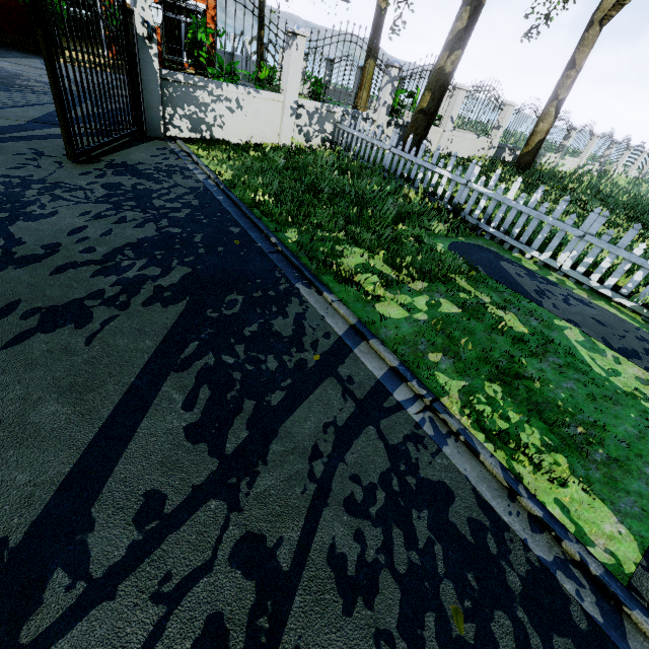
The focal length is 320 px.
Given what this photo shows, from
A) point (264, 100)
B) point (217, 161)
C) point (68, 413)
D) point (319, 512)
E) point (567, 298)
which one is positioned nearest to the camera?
point (319, 512)

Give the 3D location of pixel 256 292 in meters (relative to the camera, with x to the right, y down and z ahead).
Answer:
(-0.74, -0.34, 3.49)

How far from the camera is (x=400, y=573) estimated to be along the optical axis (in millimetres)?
1752

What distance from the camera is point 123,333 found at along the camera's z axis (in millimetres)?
2629

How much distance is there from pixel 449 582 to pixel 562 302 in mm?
4468

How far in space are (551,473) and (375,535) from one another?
4.89 ft

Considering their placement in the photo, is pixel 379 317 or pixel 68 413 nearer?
pixel 68 413

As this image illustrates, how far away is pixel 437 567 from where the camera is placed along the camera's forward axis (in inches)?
71.5

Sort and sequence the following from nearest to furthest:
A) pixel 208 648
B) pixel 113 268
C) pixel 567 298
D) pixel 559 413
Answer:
pixel 208 648, pixel 559 413, pixel 113 268, pixel 567 298

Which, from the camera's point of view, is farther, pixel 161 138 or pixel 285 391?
pixel 161 138

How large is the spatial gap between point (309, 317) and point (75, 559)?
2412 millimetres

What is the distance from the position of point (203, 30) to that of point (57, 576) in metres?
21.2

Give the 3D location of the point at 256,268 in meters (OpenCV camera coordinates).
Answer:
(-0.82, -0.67, 3.89)

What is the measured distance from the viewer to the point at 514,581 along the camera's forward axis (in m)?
1.86

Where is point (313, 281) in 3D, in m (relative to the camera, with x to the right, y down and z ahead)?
(-0.13, -0.51, 3.86)

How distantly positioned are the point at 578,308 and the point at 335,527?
4.83 meters

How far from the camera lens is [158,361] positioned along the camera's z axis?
2.49 m

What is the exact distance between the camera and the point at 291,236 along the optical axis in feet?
15.7

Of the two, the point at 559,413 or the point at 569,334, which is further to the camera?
the point at 569,334

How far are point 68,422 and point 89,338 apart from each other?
77 cm

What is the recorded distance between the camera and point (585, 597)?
1.88 metres

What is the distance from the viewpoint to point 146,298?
9.89 feet

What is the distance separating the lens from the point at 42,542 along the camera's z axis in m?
1.53
